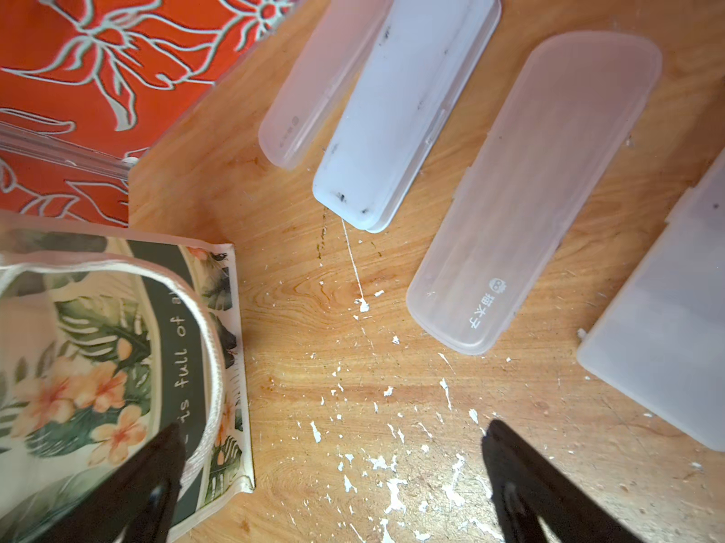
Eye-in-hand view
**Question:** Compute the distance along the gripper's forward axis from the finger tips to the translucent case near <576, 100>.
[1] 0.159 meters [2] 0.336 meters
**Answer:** 1

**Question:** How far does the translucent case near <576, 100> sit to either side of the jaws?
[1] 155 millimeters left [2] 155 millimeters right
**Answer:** 2

